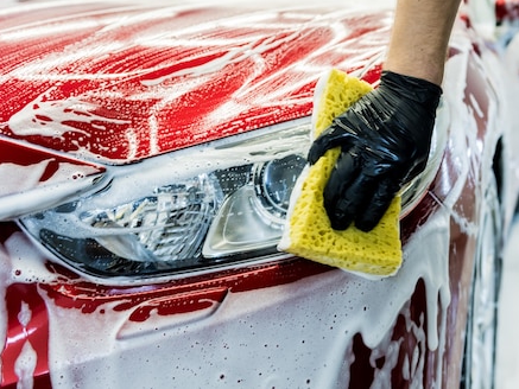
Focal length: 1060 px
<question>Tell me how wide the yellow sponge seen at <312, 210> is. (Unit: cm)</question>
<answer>About 12.9 cm</answer>
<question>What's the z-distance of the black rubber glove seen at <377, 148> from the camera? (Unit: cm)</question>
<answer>About 127.6 cm</answer>
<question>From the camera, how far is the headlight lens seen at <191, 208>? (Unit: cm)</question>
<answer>About 126.2 cm</answer>
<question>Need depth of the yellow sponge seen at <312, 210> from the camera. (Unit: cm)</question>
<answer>About 122.7 cm</answer>
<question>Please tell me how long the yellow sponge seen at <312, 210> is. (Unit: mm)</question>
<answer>About 224 mm</answer>
